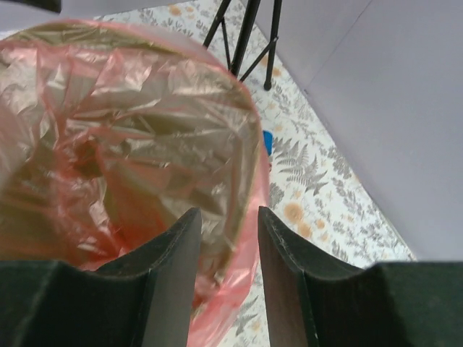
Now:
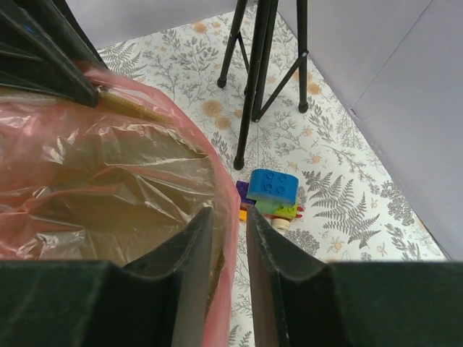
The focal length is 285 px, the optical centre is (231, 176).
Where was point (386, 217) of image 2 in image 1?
[332, 173]
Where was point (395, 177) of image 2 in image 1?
[337, 143]
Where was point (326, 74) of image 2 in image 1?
[285, 61]
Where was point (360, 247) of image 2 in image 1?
[314, 195]
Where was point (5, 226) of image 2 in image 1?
[99, 134]
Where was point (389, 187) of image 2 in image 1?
[333, 150]
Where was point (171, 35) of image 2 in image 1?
[148, 14]
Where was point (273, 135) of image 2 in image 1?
hidden
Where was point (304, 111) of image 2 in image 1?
[269, 89]
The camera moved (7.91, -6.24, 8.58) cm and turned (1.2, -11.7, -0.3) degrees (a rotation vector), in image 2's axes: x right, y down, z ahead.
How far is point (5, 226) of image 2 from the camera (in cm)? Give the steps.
In image 1: (99, 134)
Lens distortion: small
Corrected for the turn = (99, 134) rotated by (-1.2, 11.7, 0.3) degrees = (165, 142)
Shift in x = 165 - 5 = 160 px
Pixels from centre = 165 - 231 = -66 px
Depth = (focal length * move right - pixels from centre * move ahead) / shift = (285 * 7.91 - (-66) * 8.58) / 160 = (2254.35 - (-566.28)) / 160 = 2820.63 / 160 = 17.6 cm
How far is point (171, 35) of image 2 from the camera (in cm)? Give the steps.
In image 1: (148, 14)
Lens distortion: small
Corrected for the turn = (148, 14) rotated by (-1.2, 11.7, 0.3) degrees = (210, 27)
Shift in x = 210 - 171 = 39 px
Pixels from centre = 210 - 231 = -21 px
Depth = (focal length * move right - pixels from centre * move ahead) / shift = (285 * 7.91 - (-21) * 8.58) / 39 = (2254.35 - (-180.18)) / 39 = 2434.53 / 39 = 62.4 cm
